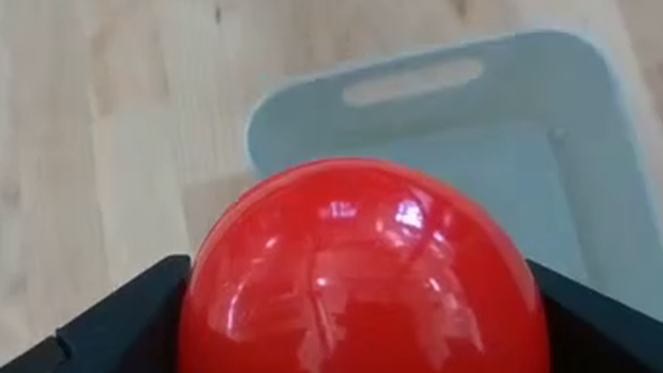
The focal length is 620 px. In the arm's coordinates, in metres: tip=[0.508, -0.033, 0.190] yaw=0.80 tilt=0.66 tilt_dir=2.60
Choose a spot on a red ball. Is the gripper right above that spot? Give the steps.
Red ball: at (356, 337)
Going straight down, the gripper lands at: (362, 293)
Offset right in the image ≈ 0.002 m
Offset up in the image ≈ -0.009 m
Image right, in the arm's axes = (cos(yaw), sin(yaw)) = (cos(0.80), sin(0.80)) = (0.697, 0.717)
Image up, in the arm's axes = (-sin(yaw), cos(yaw)) = (-0.717, 0.697)
Move = offset right · image right + offset up · image up = 0.002 · (0.697, 0.717) + (-0.009) · (-0.717, 0.697) = (0.008, -0.005) m
Goal = tip + move = (0.508, -0.033) + (0.008, -0.005) = (0.516, -0.038) m
Distance to move = √(0.008² + (-0.005)²) = 0.009 m
Lined up (within 0.02 m)? 0.009 < 0.02, so yes
